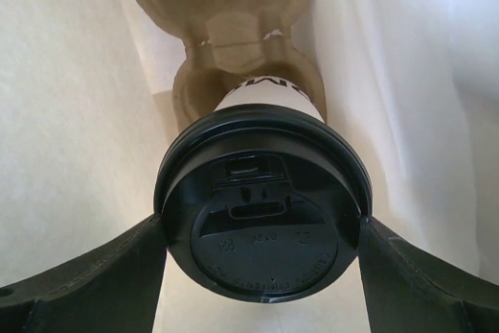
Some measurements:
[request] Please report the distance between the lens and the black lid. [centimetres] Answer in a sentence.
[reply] The black lid sits about 13.1 cm away.
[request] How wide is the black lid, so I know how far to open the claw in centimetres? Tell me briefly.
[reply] About 7.7 cm, judging by the image.
